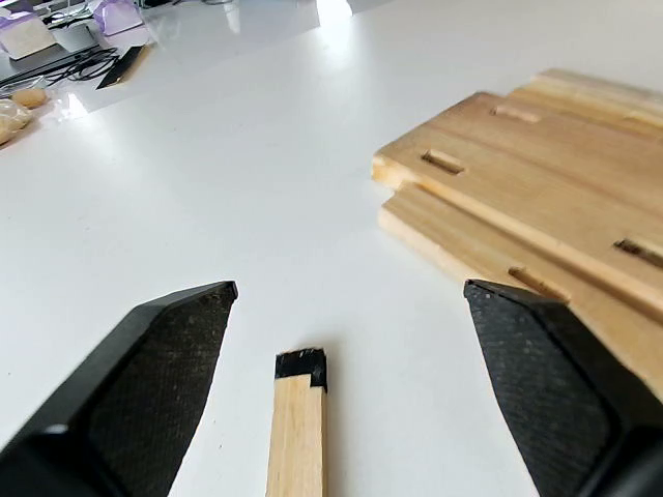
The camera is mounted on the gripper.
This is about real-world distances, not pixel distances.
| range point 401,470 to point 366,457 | 1.6 cm |
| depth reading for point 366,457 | 14.1 cm |
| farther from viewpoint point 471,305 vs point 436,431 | Point 436,431 |
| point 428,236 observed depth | 19.3 cm |
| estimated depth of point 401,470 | 13.6 cm |
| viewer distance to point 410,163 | 22.6 cm |
